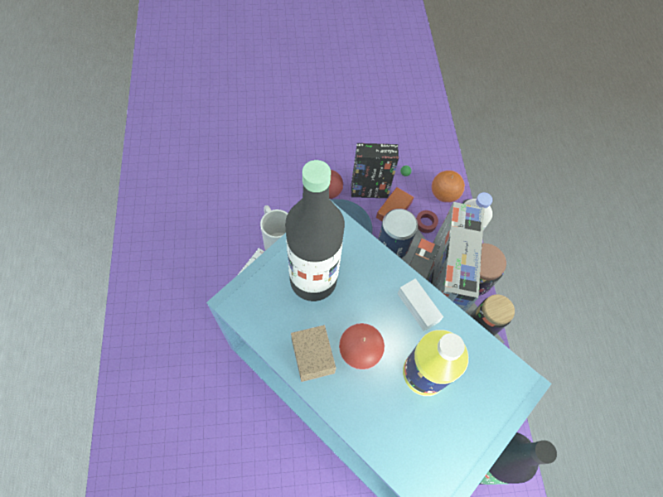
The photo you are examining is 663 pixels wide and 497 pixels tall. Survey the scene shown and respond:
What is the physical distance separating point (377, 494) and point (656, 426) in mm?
1278

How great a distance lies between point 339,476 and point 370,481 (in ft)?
0.19

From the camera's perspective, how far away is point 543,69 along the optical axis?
237.7 cm

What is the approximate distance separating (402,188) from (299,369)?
64.4 cm

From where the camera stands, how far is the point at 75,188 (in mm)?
1982

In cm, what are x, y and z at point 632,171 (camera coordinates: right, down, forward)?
(128.7, -32.8, 213.6)

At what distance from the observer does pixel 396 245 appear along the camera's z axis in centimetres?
106.1

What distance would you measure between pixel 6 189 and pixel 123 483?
60.47 inches

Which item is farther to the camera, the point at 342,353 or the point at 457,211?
the point at 457,211

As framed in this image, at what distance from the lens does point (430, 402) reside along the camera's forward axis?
0.73 meters

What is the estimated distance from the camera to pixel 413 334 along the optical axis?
0.77 m

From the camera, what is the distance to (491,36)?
2460 mm

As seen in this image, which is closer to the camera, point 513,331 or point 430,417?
point 430,417

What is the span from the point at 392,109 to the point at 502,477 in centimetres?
91.5

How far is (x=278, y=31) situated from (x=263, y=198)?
0.56m

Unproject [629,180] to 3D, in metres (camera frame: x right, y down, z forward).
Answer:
(1.261, -0.289, 2.116)

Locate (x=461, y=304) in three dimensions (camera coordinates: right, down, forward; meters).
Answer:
(0.238, 0.103, 0.917)

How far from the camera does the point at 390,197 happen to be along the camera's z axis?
3.843 feet

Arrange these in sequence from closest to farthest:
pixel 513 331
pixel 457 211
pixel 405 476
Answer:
1. pixel 405 476
2. pixel 457 211
3. pixel 513 331

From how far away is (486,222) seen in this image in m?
1.05

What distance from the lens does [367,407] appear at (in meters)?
0.72

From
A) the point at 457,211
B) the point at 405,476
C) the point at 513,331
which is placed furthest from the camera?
the point at 513,331

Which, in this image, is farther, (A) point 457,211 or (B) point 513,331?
(B) point 513,331
